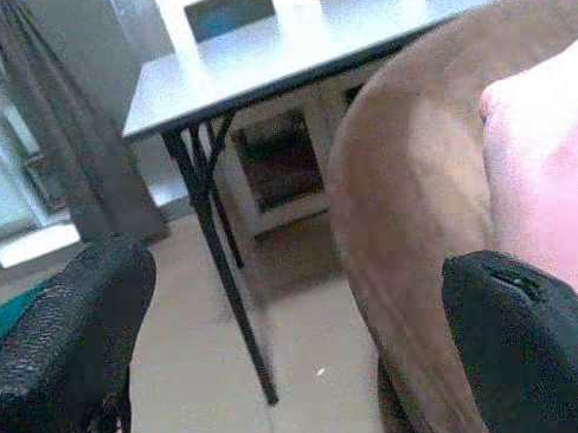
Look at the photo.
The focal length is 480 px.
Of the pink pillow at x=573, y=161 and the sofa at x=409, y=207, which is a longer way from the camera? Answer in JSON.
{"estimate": "sofa"}
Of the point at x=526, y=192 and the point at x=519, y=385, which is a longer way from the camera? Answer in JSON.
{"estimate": "point at x=526, y=192"}
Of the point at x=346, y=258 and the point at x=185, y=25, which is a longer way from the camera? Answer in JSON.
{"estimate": "point at x=185, y=25"}
